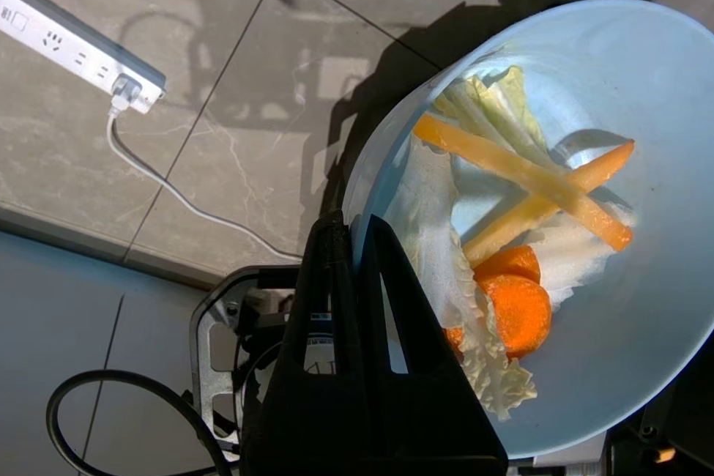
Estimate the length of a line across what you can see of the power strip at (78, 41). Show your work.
Actual size ≈ 6.2 cm
Edge pixels: (64, 67), (88, 26)
Size in pixels = √((88 − 64)² + (67 − 26)²) = 48 px
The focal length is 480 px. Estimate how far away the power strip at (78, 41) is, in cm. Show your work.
Depth = focal length × actual size / size in pixels = 480 × 6.2 / 48 = 62.0 cm
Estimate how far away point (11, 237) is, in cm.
89.8
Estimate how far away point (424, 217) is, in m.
0.14
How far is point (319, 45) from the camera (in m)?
0.64
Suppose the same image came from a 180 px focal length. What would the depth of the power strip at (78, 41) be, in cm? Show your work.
Depth = focal length × actual size / size in pixels = 180 × 6.2 / 48 = 23.2 cm
